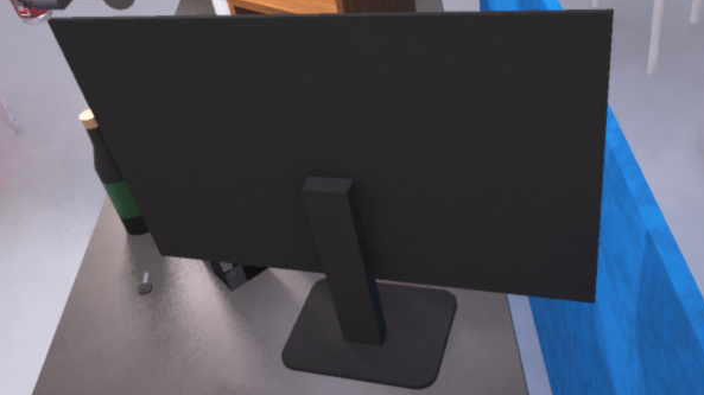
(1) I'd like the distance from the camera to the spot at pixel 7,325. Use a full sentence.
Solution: Measured from the camera, the spot at pixel 7,325 is 214.5 cm away.
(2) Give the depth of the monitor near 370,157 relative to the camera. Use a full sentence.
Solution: Seen from the camera, the monitor near 370,157 lies at a depth of 81.4 cm.
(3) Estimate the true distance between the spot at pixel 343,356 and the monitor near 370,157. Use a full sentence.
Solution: The distance from the spot at pixel 343,356 to the monitor near 370,157 is 31.5 cm.
